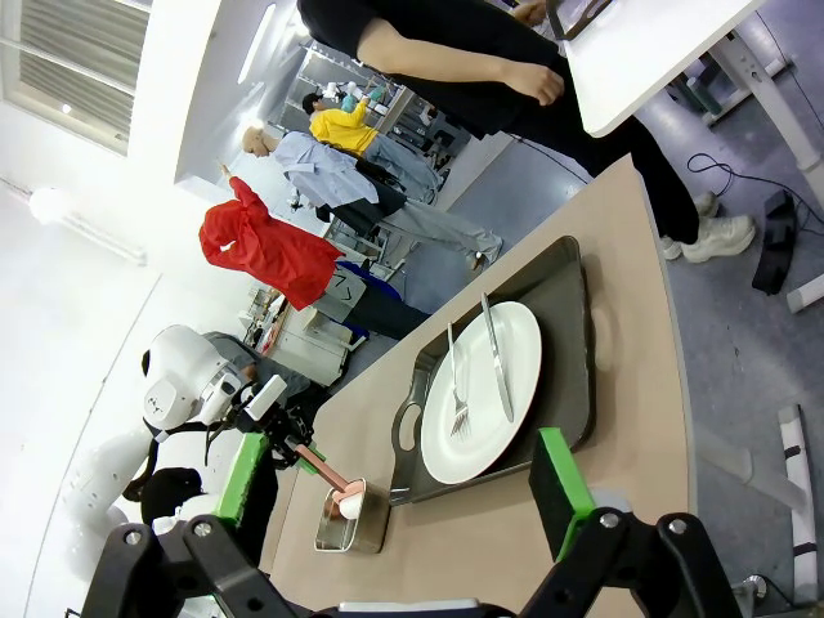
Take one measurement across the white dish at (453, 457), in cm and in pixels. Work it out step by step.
Actual size ≈ 25.4 cm
Opposite edges: (438, 480), (525, 306)
Apparent size = √((525 - 438)² + (480 - 306)²) = 195 px
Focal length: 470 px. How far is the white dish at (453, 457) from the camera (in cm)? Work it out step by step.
Depth = focal length · actual size / apparent size = 470 · 25.4 / 195 = 61.2 cm
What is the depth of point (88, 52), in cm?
319.0
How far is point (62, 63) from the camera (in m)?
3.199
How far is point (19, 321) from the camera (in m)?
3.581
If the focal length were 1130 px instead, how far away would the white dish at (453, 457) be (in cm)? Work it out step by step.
Depth = focal length · actual size / apparent size = 1130 · 25.4 / 195 = 147.2 cm
